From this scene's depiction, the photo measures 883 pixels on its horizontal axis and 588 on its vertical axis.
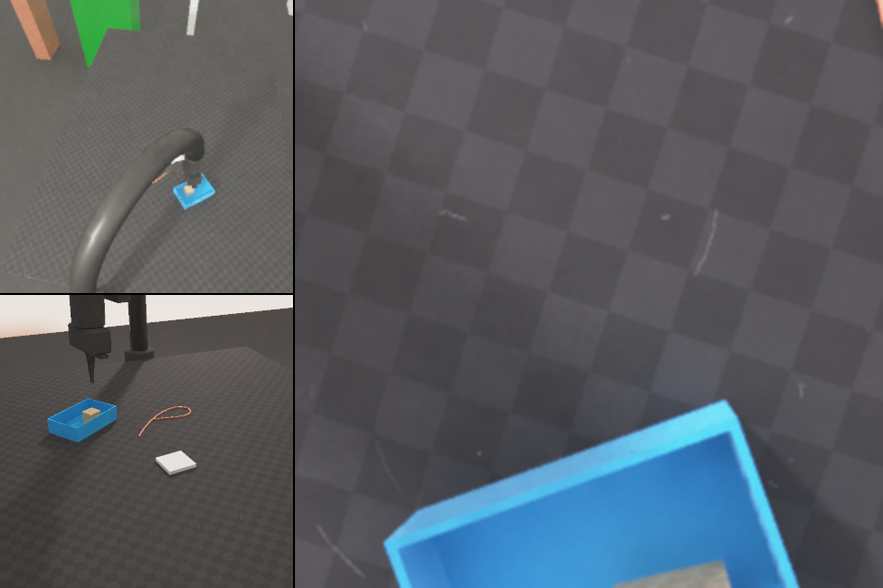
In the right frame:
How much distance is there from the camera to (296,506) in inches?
9.47

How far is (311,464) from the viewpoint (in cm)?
24.0

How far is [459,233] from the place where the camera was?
23.8 centimetres

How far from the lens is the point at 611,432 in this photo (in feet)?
0.775

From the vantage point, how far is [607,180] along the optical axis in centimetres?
23.6

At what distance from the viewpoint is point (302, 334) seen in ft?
0.788

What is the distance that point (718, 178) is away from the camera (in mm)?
234
